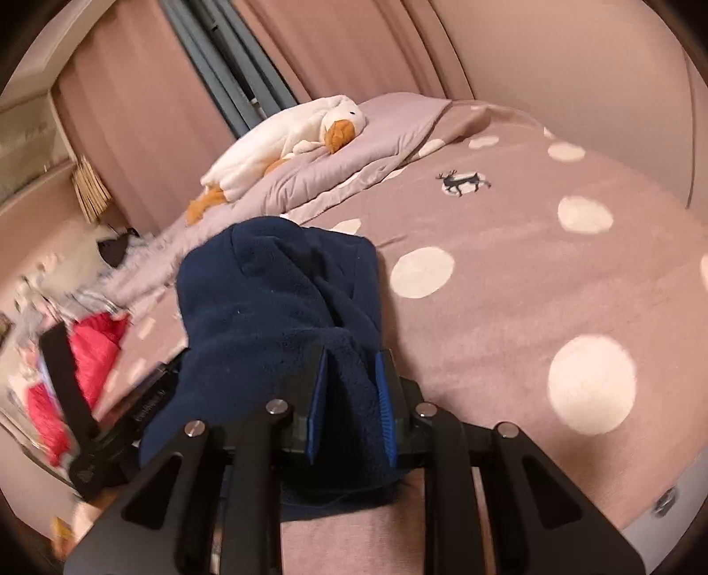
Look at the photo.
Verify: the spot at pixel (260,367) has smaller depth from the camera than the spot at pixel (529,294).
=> yes
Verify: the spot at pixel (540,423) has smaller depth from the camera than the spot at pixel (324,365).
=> no
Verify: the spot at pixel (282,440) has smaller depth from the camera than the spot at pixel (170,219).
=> yes
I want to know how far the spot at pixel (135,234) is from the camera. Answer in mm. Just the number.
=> 1288
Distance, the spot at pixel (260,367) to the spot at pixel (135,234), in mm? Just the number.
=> 1838
